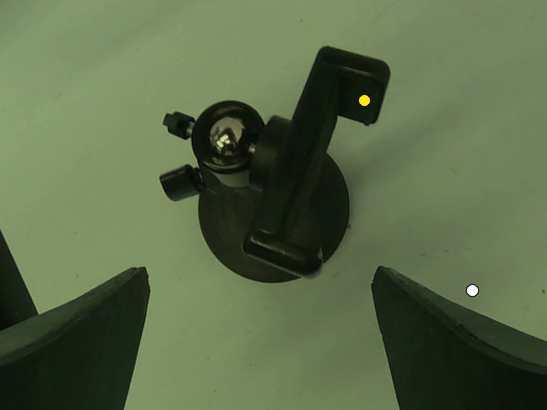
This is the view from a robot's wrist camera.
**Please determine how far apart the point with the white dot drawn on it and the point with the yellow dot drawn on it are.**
0.209 metres

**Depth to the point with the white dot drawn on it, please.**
0.299 metres

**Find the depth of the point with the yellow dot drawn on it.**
0.151 metres

